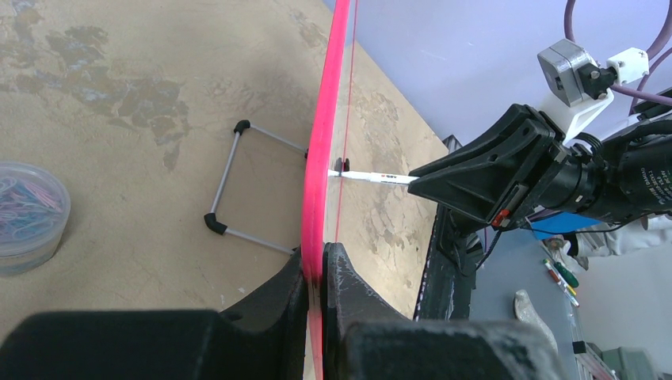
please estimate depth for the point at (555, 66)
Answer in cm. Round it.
From the lens, the point at (555, 66) is about 25cm away.

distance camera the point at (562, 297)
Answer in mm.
Along the camera's viewing axis, the point at (562, 297) is 910mm out.

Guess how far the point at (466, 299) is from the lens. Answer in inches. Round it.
Relative to the camera, the point at (466, 299) sits at a depth of 23in.

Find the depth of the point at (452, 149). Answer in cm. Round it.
The estimated depth of the point at (452, 149) from the camera is 86cm.

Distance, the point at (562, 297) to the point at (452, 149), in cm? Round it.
The distance from the point at (562, 297) to the point at (452, 149) is 50cm.

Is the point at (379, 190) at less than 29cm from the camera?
no

